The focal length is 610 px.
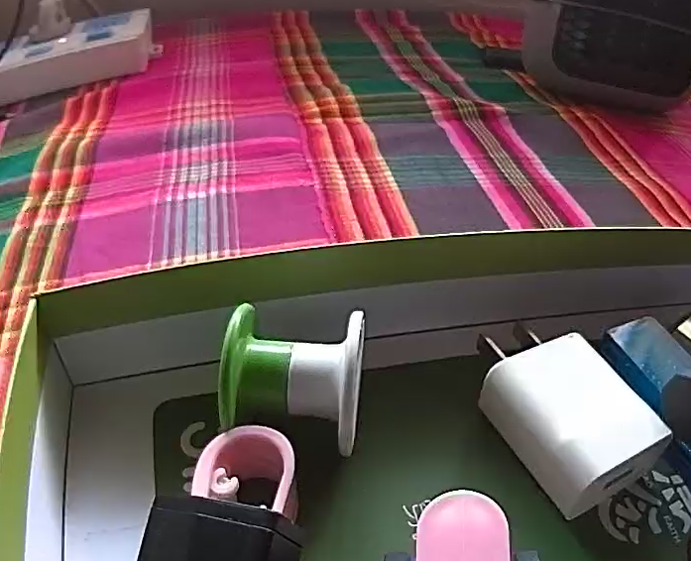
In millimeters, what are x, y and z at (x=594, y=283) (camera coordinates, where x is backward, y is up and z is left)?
(-179, 1, -76)

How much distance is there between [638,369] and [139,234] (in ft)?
0.578

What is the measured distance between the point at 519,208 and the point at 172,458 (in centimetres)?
16.7

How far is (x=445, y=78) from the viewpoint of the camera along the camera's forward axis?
0.354 m

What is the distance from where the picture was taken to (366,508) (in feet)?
0.444

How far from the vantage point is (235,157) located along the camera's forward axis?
26.7cm

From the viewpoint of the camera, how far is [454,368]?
6.69 inches

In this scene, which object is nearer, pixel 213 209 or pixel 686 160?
pixel 213 209

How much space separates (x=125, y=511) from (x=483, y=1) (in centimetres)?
49.1

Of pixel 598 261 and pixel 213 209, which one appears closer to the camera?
pixel 598 261

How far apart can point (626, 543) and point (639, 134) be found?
26.9cm

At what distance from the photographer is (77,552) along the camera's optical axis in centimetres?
12.5

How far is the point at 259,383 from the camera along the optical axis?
0.444 ft

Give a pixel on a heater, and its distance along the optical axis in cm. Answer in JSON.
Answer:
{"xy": [621, 2], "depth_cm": 30.7}

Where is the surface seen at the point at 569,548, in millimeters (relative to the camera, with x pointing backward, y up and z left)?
(-127, -62, -52)

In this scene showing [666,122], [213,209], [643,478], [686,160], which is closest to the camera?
[643,478]

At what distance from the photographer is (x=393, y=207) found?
237 millimetres

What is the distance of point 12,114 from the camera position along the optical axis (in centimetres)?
32.1

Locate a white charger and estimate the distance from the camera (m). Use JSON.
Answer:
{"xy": [571, 423], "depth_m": 0.131}

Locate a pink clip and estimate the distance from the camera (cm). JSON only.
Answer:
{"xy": [249, 468], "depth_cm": 12.9}
